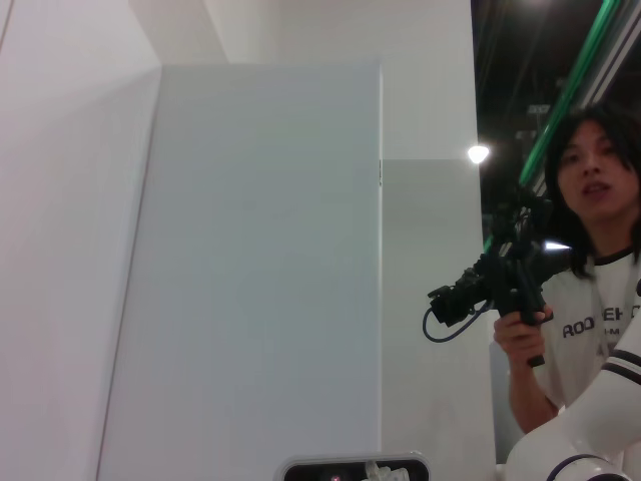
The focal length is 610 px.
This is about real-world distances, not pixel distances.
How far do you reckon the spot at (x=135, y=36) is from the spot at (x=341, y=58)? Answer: The distance is about 157.4 centimetres.
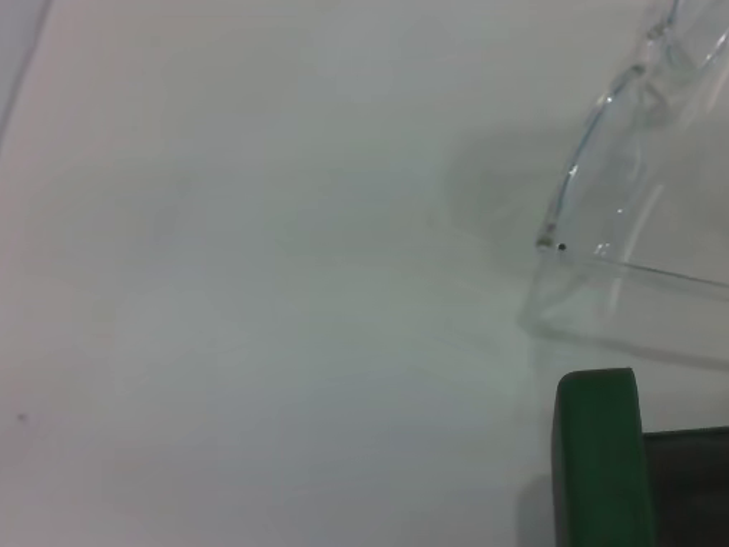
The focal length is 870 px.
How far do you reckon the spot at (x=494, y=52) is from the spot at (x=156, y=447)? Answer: The distance is about 20.2 centimetres.
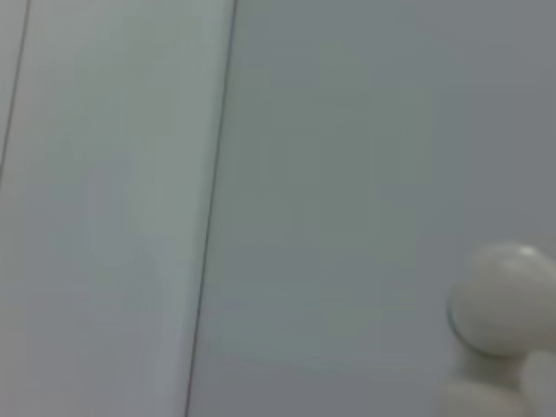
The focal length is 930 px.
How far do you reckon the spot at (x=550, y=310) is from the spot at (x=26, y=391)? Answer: The distance is about 39.5 centimetres.
